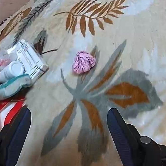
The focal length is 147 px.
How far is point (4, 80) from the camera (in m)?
0.26
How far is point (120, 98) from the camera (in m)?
0.16
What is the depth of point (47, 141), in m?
0.17
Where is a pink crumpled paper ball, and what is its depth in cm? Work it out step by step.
Pixel: (84, 62)
Edge pixels: (76, 74), (89, 53)
Size in the image = √((89 - 76)² + (74 - 53)²) = 25 px
True size ≈ 3.4 cm
Depth = focal length × true size / size in the image = 147 × 3.4 / 25 = 20.0 cm
